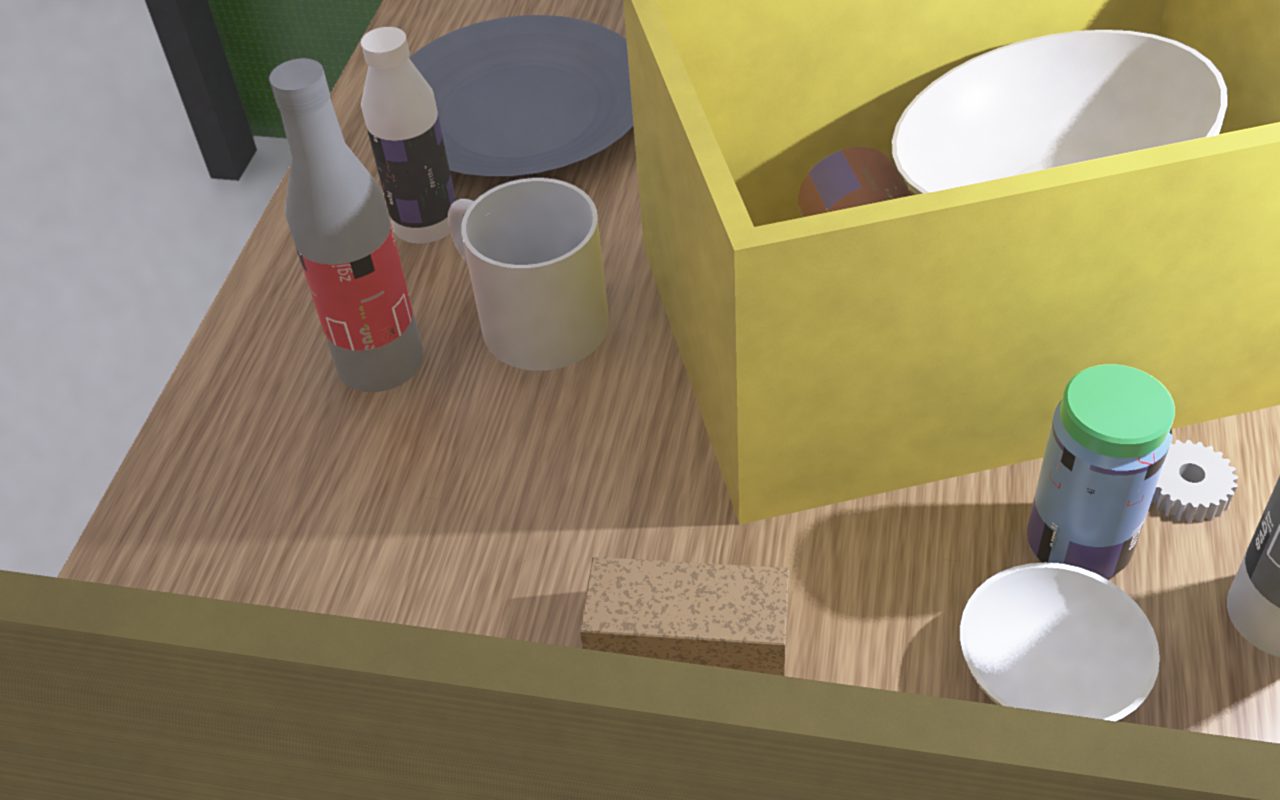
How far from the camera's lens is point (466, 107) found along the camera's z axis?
1.130m

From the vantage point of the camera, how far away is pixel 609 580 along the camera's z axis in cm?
77.4

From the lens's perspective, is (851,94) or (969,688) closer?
(969,688)

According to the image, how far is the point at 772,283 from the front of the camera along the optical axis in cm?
69.6

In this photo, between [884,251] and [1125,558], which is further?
[1125,558]

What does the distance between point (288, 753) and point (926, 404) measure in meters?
0.419

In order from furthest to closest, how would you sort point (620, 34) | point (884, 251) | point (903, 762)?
point (620, 34), point (884, 251), point (903, 762)

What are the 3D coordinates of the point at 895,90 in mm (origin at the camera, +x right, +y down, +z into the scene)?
(172, -209, 940)

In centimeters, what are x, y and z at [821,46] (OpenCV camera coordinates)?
(11.7, -22.8, 90.0)

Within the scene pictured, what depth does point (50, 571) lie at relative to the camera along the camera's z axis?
190.1cm

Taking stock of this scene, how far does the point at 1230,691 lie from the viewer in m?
0.742

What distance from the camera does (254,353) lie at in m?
0.961

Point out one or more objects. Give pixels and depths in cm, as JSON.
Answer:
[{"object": "box", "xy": [688, 612], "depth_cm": 75.7}, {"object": "gear", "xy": [1205, 487], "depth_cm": 81.4}]

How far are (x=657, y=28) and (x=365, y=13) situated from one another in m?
1.603

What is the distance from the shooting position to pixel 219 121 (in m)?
2.356

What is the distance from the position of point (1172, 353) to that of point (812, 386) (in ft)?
0.728

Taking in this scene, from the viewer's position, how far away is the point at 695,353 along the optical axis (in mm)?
868

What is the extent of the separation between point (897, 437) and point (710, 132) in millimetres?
211
